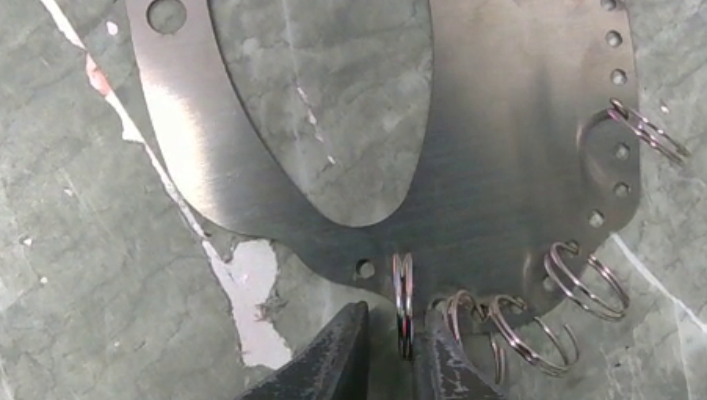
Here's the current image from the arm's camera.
Prompt: Give me the range from the camera to the point at column 372, row 137.
Response: approximately 16.1cm

Prompt: Compute the depth of the point at column 580, row 388 in camera coordinates.
Response: approximately 15.2cm

Prompt: how far is it the point at column 168, row 217 to the point at column 372, row 137
Response: approximately 5.0cm

Prompt: Find the depth of the point at column 458, row 250.
Response: approximately 15.7cm

Prompt: Estimate depth: the point at column 591, row 396.
Response: approximately 15.1cm

Prompt: How far is it from the point at column 580, row 388 over to the point at column 33, row 214?
Response: approximately 12.9cm

Prompt: Need depth of the point at column 80, row 77 from the camera.
Response: approximately 16.2cm

